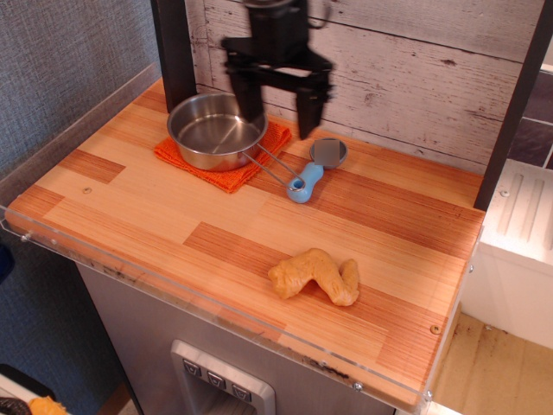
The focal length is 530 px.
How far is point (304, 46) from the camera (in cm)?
41.9
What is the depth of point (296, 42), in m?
0.411
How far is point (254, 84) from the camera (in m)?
0.456
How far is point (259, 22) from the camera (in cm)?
38.9
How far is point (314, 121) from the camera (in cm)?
44.6
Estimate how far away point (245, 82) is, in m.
0.443
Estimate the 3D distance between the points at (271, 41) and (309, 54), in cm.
3.4
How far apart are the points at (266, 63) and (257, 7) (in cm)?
4.7
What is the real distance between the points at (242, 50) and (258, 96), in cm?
5.4
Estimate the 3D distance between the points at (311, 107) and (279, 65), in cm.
4.1
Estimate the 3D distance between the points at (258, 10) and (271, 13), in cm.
0.9
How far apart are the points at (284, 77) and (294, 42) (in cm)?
2.8
